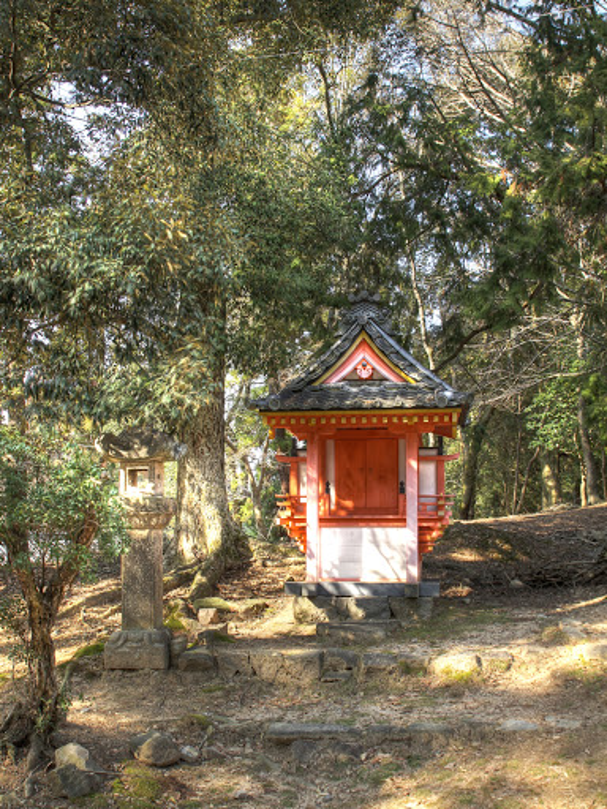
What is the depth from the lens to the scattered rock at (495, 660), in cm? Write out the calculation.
Edges: (481, 660), (513, 660)
Actual span parallel to the image plane ≈ 35.6 cm
Span in pixels = 513 − 481 = 32 px
Focal length ≈ 720 px
Depth = focal length × actual span ÷ span in pixels = 720 × 35.6 ÷ 32 = 801.0 cm
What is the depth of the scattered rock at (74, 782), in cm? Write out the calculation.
Edges: (48, 781), (99, 781)
Actual span parallel to the image plane ≈ 35.4 cm
Span in pixels = 99 − 48 = 51 px
Depth = focal length × actual span ÷ span in pixels = 720 × 35.4 ÷ 51 = 499.8 cm
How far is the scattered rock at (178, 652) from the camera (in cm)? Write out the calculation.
Edges: (176, 635), (176, 667)
Actual span parallel to the image plane ≈ 36.8 cm
Span in pixels = 667 − 635 = 32 px
Depth = focal length × actual span ÷ span in pixels = 720 × 36.8 ÷ 32 = 828.0 cm
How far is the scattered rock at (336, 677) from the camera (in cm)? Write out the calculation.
Edges: (321, 677), (352, 675)
Actual span parallel to the image plane ≈ 35.8 cm
Span in pixels = √((352 − 321)² + (677 − 675)²) = 31 px
Depth = focal length × actual span ÷ span in pixels = 720 × 35.8 ÷ 31 = 831.5 cm
